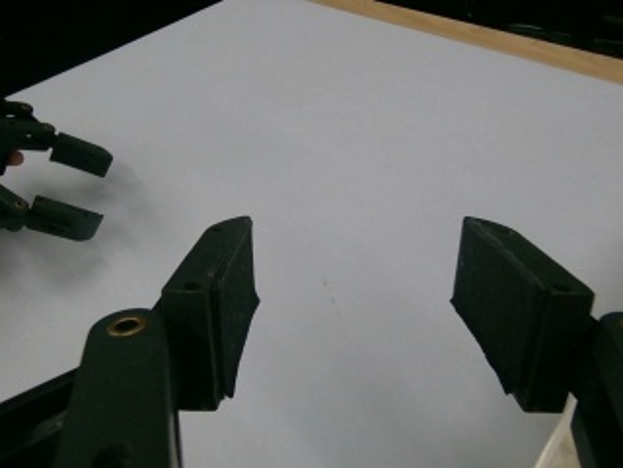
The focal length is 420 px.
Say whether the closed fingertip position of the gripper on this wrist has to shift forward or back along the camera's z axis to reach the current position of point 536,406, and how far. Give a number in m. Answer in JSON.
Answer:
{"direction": "back", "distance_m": 0.035}

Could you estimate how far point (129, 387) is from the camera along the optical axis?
5.6 cm

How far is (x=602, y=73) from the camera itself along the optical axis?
40.3 centimetres

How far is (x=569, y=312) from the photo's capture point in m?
0.070

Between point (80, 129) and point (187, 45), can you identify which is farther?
point (187, 45)

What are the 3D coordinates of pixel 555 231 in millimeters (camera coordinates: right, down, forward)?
(156, -2, 266)

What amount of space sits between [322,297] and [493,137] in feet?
0.634

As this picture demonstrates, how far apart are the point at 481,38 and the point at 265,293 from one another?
402 millimetres

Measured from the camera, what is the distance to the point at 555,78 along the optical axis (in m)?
0.371

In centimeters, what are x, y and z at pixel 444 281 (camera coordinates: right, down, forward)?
(8.0, 2.9, 25.3)

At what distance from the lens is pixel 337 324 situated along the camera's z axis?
0.244m

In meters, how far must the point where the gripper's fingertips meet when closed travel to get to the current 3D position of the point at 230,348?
0.044

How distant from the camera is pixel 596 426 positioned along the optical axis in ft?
0.215

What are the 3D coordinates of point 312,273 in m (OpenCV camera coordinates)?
(0.001, 0.025, 0.269)

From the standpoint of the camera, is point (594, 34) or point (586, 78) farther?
point (594, 34)

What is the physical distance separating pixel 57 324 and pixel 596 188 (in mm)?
367

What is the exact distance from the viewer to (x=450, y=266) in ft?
0.852

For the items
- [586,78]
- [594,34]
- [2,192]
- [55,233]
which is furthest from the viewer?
[594,34]

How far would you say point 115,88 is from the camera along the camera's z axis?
460 millimetres

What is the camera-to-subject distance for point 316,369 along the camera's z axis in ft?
0.749

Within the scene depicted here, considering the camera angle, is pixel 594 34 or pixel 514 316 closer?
pixel 514 316

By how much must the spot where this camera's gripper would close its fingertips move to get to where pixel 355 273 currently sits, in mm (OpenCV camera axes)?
(17, 18, 152)

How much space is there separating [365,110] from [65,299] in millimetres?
278

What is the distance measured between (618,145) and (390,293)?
0.216 meters

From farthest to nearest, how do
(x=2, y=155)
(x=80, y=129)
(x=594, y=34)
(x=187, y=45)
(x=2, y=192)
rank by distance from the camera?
(x=594, y=34)
(x=187, y=45)
(x=80, y=129)
(x=2, y=155)
(x=2, y=192)

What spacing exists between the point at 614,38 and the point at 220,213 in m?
1.894

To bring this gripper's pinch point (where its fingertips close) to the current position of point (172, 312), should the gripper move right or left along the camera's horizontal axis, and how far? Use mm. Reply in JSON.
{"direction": "left", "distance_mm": 34}
